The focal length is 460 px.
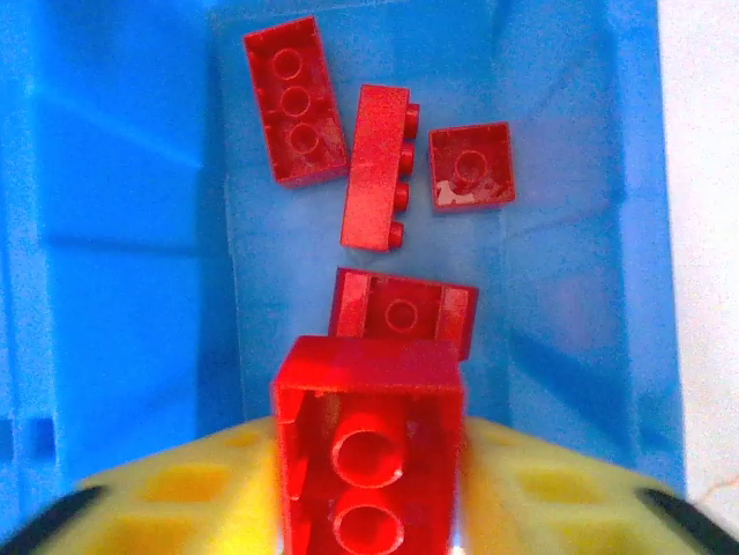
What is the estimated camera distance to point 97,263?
12.6cm

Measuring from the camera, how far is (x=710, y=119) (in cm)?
19.8

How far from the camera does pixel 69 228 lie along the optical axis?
11.6cm

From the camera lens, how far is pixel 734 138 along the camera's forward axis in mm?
197

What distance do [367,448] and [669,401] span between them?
65 millimetres

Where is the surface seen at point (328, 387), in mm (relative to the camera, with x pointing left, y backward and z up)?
(7, -78, -19)

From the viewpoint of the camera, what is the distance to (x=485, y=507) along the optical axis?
0.261 ft

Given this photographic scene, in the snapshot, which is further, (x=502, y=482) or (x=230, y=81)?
(x=230, y=81)

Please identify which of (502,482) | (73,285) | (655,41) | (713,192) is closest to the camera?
(502,482)

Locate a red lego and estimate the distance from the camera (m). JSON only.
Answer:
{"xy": [370, 451], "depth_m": 0.084}

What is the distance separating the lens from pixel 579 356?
12.6 cm

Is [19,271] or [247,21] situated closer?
[19,271]

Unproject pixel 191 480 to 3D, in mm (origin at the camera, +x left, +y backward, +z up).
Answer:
(28, -72, -32)

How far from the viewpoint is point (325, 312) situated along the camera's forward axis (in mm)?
211

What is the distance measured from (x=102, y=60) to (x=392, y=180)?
0.336ft

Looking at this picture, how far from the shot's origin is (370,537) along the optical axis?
0.088 meters

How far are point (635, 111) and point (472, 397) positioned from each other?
0.143 m

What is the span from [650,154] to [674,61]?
14.6cm
